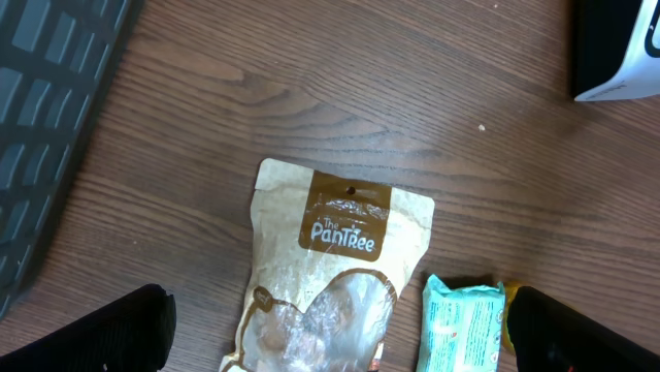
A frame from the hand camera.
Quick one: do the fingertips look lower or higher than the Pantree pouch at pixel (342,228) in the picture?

Lower.

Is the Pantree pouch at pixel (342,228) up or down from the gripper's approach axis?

Down.

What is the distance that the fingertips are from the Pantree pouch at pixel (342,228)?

17.5 centimetres.

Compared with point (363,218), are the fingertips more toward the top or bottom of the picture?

Bottom.

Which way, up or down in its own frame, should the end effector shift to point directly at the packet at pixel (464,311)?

Down.

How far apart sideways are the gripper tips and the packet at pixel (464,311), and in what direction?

11.6 centimetres right.

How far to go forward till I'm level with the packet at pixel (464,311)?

14.2 centimetres.

